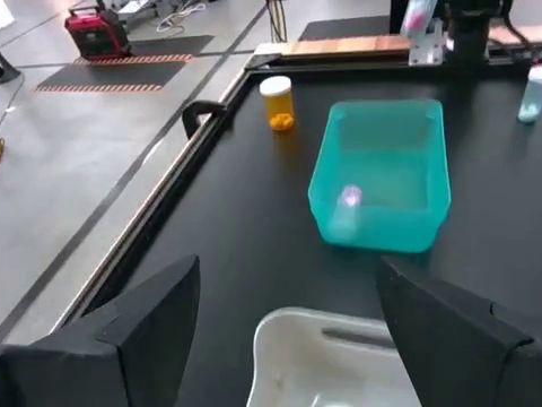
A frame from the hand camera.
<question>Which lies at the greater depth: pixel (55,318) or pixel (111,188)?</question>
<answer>Pixel (111,188)</answer>
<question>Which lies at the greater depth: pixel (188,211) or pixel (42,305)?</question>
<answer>Pixel (42,305)</answer>
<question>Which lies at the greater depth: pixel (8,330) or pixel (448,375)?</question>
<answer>Pixel (8,330)</answer>
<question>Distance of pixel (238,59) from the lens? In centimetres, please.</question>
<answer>296 cm</answer>
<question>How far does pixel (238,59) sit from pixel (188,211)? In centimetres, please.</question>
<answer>277 cm</answer>
